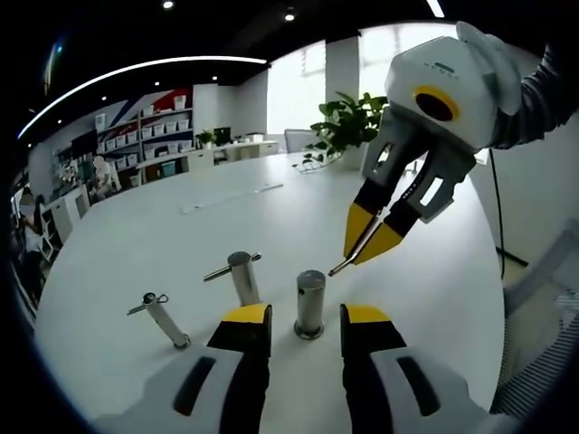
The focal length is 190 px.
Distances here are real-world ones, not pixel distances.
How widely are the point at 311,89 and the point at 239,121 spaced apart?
298.8 centimetres

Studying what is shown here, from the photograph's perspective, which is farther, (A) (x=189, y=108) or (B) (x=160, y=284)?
(A) (x=189, y=108)

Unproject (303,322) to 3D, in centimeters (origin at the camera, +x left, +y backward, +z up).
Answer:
(-0.2, -13.9, -8.1)

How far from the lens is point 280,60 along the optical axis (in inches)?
134.24

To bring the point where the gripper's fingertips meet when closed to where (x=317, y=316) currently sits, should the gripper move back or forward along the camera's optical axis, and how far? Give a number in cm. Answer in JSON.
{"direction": "forward", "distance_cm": 2.2}

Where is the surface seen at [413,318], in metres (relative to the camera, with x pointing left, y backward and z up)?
(-0.114, -0.151, -0.098)

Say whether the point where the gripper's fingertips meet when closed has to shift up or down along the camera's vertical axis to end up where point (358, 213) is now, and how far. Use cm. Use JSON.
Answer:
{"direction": "up", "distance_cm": 6.5}

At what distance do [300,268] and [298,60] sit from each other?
454.4cm

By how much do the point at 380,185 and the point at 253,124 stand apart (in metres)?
5.47

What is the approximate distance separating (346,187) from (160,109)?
18.723 feet

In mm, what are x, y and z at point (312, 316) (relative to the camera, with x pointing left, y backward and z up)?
(-9, -134, -72)

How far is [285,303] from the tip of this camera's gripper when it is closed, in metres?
0.07

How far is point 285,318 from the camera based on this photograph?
163 millimetres

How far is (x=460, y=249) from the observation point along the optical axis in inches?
9.98

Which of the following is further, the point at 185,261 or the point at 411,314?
the point at 185,261

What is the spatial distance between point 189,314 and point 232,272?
83 millimetres

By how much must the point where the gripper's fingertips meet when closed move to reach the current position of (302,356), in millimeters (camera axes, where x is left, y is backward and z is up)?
(3, -12, -51)

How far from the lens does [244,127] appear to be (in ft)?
16.46

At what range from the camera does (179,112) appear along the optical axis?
3.73 metres

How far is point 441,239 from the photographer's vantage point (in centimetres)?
28.7

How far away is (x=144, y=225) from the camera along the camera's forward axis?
0.33 m

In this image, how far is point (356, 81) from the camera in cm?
222.3

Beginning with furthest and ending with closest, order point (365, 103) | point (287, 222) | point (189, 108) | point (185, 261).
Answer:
1. point (189, 108)
2. point (365, 103)
3. point (287, 222)
4. point (185, 261)

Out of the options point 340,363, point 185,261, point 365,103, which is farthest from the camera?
point 365,103

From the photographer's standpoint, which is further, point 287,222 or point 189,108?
point 189,108

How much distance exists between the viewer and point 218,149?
9.261ft

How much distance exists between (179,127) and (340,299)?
17.610 feet
